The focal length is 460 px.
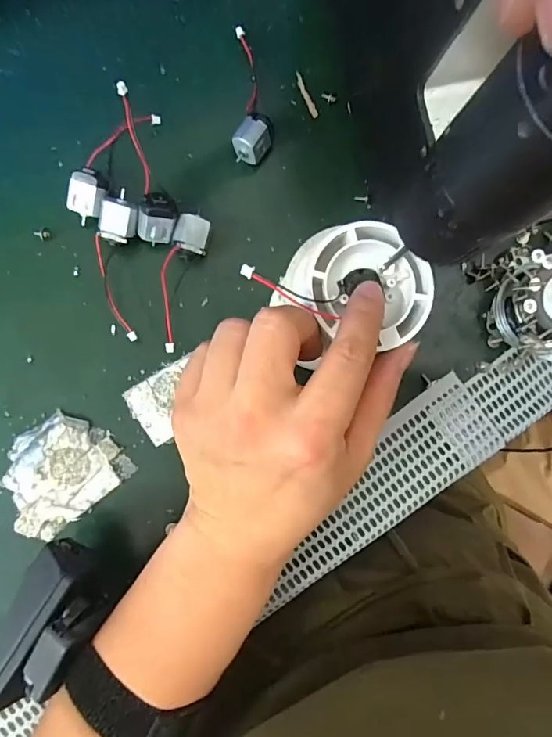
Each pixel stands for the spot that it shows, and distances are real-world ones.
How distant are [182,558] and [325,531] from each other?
98 millimetres

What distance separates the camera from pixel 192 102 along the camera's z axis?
269 mm

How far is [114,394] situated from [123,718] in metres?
0.149

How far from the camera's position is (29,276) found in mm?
257

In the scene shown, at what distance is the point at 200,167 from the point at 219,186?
15 millimetres

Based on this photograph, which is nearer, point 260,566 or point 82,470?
point 260,566

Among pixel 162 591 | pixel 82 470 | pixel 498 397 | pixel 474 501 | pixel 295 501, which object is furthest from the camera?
pixel 474 501

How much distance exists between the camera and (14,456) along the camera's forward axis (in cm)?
25.2

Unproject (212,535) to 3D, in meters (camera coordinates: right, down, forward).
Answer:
(-0.027, 0.071, 0.197)

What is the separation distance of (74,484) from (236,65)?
256 mm

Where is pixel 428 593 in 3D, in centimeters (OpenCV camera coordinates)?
(9.3, 13.7, 28.3)

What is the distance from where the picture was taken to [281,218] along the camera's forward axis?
10.80 inches

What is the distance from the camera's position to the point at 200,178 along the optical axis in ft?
0.887

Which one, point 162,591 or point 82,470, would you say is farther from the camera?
point 82,470

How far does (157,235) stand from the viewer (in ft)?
0.823

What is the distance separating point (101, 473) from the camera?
25.6cm

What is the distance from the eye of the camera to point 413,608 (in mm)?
280

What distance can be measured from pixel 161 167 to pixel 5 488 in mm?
198

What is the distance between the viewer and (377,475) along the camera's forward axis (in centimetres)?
27.3

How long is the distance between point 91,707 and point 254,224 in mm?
250

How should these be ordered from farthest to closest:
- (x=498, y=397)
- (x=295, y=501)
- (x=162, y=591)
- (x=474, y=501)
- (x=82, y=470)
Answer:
1. (x=474, y=501)
2. (x=498, y=397)
3. (x=82, y=470)
4. (x=162, y=591)
5. (x=295, y=501)

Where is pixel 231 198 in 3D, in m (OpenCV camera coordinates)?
(-0.027, -0.100, 0.273)

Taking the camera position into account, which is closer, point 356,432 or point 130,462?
point 356,432
